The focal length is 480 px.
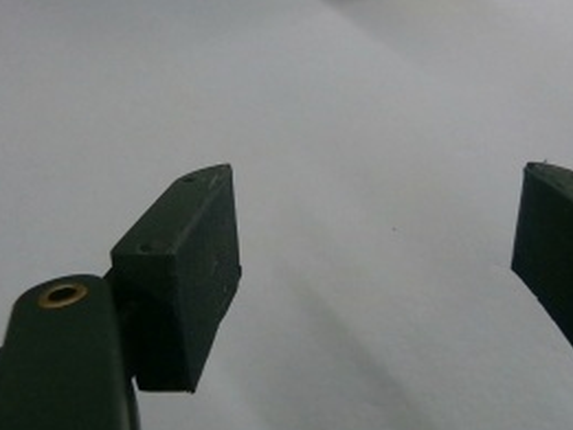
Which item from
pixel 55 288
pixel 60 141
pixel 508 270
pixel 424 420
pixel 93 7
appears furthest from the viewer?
pixel 93 7

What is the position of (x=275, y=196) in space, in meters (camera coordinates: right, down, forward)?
(-0.004, -0.007, 0.186)

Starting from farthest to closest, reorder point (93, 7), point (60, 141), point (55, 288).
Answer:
point (93, 7), point (60, 141), point (55, 288)

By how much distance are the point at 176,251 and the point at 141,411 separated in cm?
8.6

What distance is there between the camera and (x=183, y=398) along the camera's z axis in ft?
0.469

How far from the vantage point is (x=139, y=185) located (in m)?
0.187

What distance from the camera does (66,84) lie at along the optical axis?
21.8 cm

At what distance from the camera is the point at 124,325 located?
75 millimetres

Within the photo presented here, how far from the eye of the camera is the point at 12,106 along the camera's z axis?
20.9 cm

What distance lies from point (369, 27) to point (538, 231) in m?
0.192

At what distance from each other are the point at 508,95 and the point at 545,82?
28 millimetres

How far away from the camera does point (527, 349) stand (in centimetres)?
15.1

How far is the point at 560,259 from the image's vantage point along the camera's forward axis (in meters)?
0.086

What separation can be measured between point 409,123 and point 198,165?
9.5 centimetres

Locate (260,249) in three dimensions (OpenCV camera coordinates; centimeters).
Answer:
(-0.9, 1.2, 17.2)

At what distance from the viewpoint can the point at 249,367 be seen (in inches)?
5.83

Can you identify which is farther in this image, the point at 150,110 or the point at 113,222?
the point at 150,110

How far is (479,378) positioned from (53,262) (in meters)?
0.144

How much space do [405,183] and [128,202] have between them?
4.19 inches

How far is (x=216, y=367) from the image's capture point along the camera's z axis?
148 millimetres

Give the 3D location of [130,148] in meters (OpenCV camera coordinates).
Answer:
(-0.061, -0.027, 0.197)

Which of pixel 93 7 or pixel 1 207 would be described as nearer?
pixel 1 207

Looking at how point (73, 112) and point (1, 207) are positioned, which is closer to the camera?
point (1, 207)
